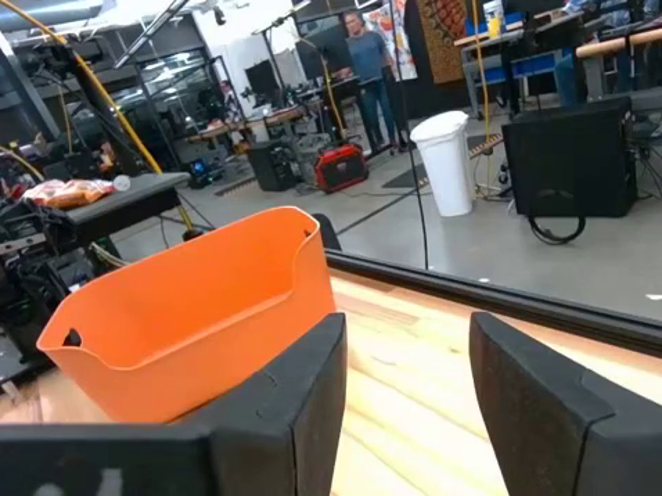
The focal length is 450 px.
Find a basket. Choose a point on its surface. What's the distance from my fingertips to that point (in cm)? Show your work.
Where the fingertips would meet: pixel (413, 329), depth: about 10.9 cm
Basket: pixel (177, 324), depth: about 56.9 cm
Ahead = object depth - fingertip depth = 56.9 - 10.9 = 46.0 cm
Right of the fingertips: about -25.6 cm
Down from the fingertips: about 7.4 cm
Total distance = sqrt(ahead^2 + right^2 + down^2) = sqrt(46.0^2 + (-25.6)^2 + 7.4^2) = 53.2 cm
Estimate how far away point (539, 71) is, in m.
3.02
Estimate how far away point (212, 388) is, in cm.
44.5
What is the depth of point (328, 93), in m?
4.41
